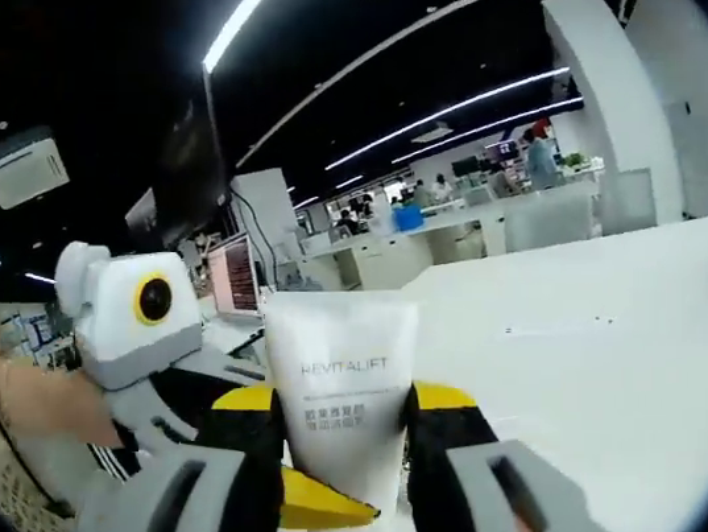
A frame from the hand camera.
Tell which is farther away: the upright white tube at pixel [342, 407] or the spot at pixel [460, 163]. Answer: the spot at pixel [460, 163]
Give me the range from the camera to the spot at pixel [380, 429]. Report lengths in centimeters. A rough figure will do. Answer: around 9 cm
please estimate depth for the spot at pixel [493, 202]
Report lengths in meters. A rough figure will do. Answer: around 2.90 m
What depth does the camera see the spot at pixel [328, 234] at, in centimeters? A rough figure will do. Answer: around 403 cm
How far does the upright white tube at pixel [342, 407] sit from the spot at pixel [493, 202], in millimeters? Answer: around 3350 mm
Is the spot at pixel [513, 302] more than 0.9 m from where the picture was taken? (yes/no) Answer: no
